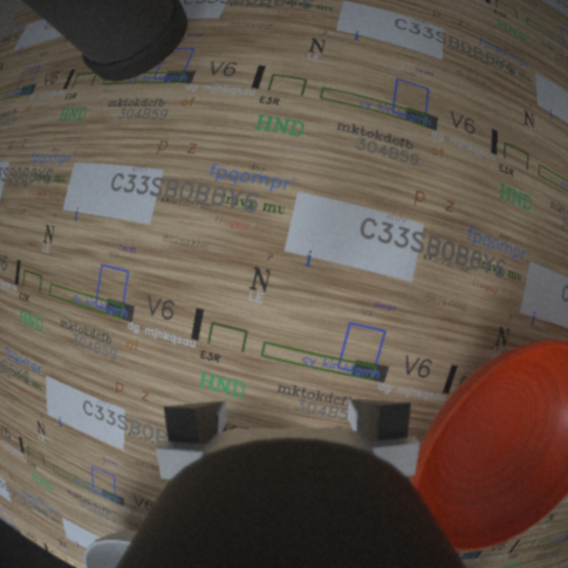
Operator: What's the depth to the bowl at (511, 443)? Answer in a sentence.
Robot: The depth is 19 centimeters.
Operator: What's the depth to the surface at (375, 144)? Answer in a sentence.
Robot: The depth is 19 centimeters.
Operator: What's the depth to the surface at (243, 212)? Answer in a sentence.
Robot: The depth is 20 centimeters.
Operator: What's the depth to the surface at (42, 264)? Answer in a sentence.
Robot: The depth is 21 centimeters.
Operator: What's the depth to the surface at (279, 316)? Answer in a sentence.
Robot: The depth is 20 centimeters.
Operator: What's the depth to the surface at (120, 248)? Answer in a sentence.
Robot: The depth is 20 centimeters.
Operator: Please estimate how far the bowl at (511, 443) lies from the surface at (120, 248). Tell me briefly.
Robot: Close to 33 centimeters.
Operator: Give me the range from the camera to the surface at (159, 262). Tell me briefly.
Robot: Depth: 20 centimeters.
